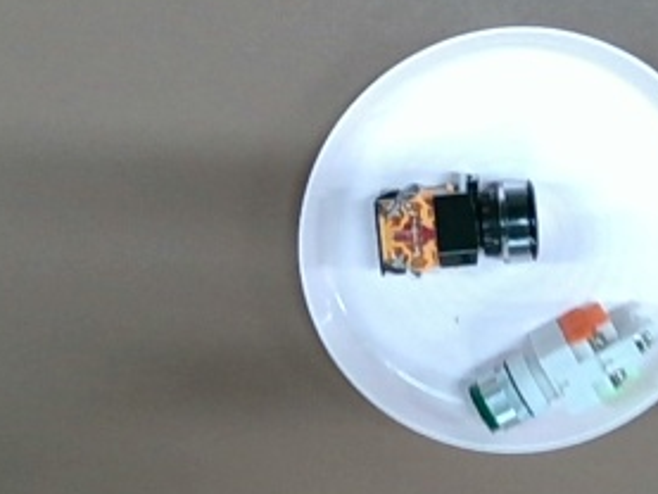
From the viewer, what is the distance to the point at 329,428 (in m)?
0.432

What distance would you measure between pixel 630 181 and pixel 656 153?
0.016 meters

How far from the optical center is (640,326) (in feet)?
1.254

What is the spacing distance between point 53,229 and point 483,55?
0.680 feet

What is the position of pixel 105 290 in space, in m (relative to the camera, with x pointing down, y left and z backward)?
(0.021, 0.103, -0.428)

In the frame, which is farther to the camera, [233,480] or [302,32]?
[233,480]

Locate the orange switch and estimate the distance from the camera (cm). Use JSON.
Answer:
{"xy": [457, 226], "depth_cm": 37.9}

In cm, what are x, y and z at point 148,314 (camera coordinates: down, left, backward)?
(3.2, 8.4, -42.9)

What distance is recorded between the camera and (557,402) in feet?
1.284

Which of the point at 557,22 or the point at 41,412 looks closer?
the point at 557,22

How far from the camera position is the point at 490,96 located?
389 millimetres

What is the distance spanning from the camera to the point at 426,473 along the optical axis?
1.420 ft

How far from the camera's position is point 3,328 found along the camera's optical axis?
1.433ft

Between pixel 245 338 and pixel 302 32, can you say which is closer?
pixel 302 32

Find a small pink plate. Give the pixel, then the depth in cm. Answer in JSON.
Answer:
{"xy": [538, 110], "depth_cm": 38.8}

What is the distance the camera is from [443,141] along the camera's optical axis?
395 mm

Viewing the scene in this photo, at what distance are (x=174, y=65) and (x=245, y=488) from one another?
0.201 meters

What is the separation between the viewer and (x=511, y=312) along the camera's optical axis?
41.0 centimetres

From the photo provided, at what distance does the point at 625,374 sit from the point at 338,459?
140mm
